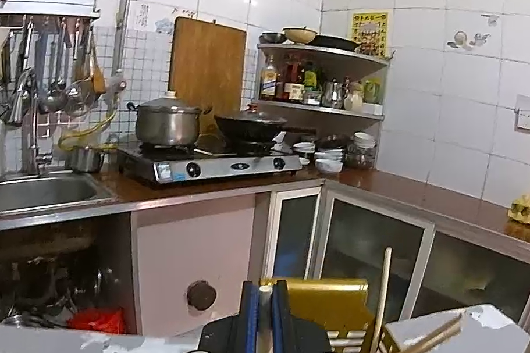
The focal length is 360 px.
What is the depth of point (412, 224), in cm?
133.8
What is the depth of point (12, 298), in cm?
112.7
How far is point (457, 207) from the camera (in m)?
1.371
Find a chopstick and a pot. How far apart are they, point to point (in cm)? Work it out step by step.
Chopstick: at (445, 331), depth ≈ 25.1 cm
Pot: at (249, 126), depth ≈ 147.0 cm
Difference in the image plane ≈ 47.3 cm
Depth difference = 147.0 - 25.1 = 121.9 cm
Total distance = √(difference in the image plane² + depth difference²) = √(47.3² + 121.9²) = 130.8 cm
